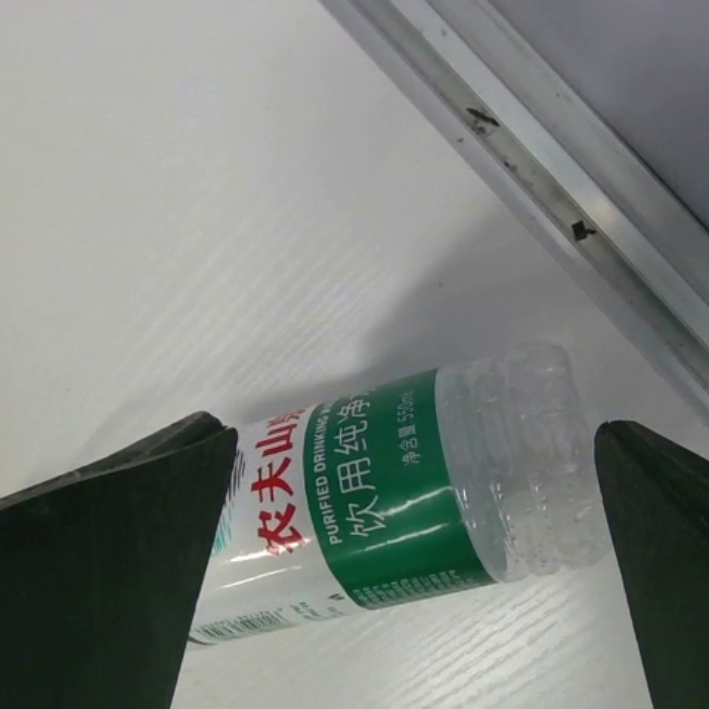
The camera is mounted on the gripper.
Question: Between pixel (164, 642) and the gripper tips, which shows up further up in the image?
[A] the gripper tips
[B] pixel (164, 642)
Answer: [A]

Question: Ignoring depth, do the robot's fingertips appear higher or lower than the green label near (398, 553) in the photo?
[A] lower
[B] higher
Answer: [B]

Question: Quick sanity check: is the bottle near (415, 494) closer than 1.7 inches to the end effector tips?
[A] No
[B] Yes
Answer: [B]

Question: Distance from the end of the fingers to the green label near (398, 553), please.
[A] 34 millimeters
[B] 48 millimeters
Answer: [A]

